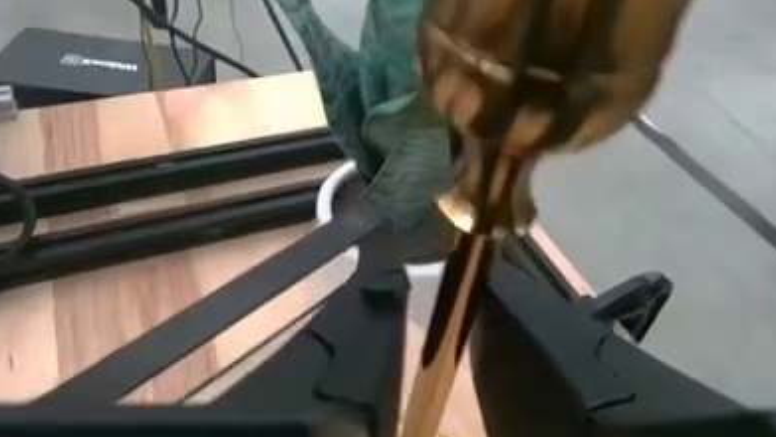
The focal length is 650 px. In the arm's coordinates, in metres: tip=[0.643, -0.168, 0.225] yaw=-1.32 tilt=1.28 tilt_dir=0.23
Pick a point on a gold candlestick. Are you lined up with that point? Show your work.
Gold candlestick: pixel (534, 44)
Going straight down, the gripper lands: below the picture
Error right in the picture ≈ 0.002 m
Error up in the picture ≈ -0.016 m (measured parallel to the ground, though from here the point appears above the landing spot)
Picture right, in the arm's axes = (cos(yaw), sin(yaw)) = (cos(-1.32), sin(-1.32)) = (0.248, -0.969)
Picture up, in the arm's axes = (-sin(yaw), cos(yaw)) = (0.969, 0.248)
Move = error right × picture right + error up × picture up = 0.002 × (0.248, -0.969) + (-0.016) × (0.969, 0.248) = (-0.015, -0.006) m
Goal = tip + move = (0.643, -0.168) + (-0.015, -0.006) = (0.628, -0.174) m
Distance to move = √((-0.015)² + (-0.006)²) = 0.016 m
Lined up (within 0.02 m)? 0.016 < 0.02, so yes
